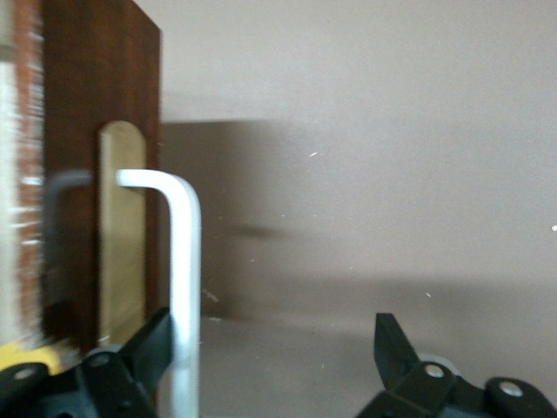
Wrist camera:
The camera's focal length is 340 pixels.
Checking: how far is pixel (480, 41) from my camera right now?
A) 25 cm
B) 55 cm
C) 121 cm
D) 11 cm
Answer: A
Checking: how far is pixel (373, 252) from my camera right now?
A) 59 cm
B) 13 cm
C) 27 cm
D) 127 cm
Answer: C
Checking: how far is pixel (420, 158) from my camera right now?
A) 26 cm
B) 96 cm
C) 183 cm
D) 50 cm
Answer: A
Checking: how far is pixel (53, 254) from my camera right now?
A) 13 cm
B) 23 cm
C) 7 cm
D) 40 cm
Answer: A
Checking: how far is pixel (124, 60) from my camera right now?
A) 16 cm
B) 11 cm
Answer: A
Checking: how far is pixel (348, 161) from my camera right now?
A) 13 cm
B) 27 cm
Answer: B
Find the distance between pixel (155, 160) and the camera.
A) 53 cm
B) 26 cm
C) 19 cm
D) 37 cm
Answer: C
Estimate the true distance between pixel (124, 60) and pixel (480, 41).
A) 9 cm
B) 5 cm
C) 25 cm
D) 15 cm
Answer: C
